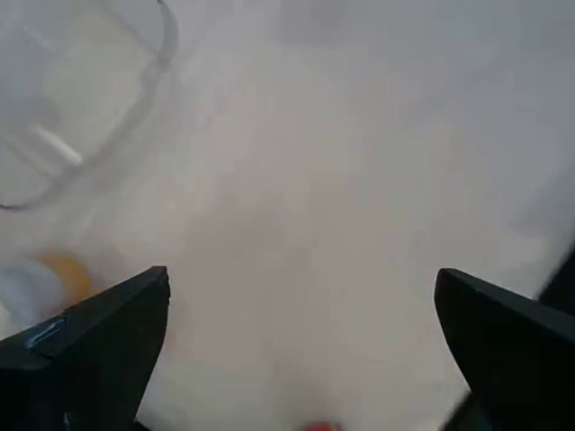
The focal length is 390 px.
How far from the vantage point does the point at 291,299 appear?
1.202ft

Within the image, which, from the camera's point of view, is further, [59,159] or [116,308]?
[59,159]

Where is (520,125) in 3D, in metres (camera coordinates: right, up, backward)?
(0.229, 0.089, -0.401)

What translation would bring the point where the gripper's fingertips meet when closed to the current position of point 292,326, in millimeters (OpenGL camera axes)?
(3, -85, -257)

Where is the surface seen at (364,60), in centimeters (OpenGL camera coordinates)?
(7.2, 14.6, -37.3)

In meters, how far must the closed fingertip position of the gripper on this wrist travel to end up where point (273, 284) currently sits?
0.26

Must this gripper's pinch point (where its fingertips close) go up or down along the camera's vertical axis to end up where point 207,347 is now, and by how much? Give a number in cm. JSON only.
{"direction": "down", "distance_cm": 10.3}

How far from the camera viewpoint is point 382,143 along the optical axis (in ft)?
1.24

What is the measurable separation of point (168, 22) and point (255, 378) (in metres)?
0.34

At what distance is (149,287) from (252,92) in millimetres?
299

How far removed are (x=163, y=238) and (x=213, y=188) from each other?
0.07m

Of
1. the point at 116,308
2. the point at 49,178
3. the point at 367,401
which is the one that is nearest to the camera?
the point at 116,308

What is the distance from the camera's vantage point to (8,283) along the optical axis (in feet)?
0.75

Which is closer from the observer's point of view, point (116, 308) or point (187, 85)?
point (116, 308)

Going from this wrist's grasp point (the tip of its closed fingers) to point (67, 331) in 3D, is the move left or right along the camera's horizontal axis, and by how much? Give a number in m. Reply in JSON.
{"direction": "left", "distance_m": 0.040}

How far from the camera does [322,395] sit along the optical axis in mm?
373

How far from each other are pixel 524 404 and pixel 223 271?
29.9 cm

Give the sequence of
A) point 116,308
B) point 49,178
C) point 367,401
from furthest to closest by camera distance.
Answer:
1. point 367,401
2. point 49,178
3. point 116,308

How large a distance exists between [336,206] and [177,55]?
0.20m

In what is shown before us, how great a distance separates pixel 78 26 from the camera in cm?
33.1

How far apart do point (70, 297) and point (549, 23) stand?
20.05 inches

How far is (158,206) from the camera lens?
34.6cm

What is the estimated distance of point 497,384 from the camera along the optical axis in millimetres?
84

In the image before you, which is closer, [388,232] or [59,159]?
[59,159]

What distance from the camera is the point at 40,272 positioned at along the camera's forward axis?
0.849 feet

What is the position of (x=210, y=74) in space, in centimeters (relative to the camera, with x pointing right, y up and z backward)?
(-7.1, 12.9, -35.0)

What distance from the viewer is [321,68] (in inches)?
14.44
